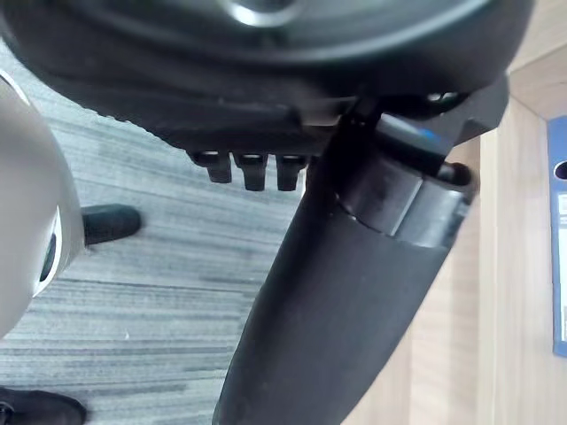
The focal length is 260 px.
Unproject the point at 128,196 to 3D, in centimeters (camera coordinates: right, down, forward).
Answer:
(-33.9, -6.1, 54.5)

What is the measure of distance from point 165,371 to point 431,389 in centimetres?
62.9

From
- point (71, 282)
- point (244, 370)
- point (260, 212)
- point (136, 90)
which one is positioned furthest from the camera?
point (260, 212)

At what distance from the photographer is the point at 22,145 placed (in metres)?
0.193

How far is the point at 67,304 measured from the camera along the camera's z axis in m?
0.488

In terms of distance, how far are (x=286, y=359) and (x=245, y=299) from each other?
598 millimetres

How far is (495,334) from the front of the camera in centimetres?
26.8

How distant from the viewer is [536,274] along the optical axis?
31.0cm

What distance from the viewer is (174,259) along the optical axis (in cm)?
57.1

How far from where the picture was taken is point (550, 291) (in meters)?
0.321

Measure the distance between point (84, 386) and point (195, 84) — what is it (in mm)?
658

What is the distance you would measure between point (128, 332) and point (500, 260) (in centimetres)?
61.9

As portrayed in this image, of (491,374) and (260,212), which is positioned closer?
(491,374)

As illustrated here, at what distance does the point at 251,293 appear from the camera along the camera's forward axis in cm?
63.5

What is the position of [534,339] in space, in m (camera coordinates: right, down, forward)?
(0.271, 0.128, 0.297)

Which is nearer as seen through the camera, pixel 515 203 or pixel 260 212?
pixel 515 203

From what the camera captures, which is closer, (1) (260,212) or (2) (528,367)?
(2) (528,367)

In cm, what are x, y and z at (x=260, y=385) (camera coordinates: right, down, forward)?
(-0.8, 3.9, 6.5)

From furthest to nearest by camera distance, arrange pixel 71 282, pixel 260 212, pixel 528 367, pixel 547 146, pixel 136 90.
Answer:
pixel 260 212 > pixel 71 282 > pixel 547 146 > pixel 528 367 > pixel 136 90

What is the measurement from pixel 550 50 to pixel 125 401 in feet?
2.662

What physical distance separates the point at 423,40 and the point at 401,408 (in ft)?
2.897

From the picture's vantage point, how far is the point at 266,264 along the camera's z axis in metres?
0.658

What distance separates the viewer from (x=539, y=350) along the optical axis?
300 mm
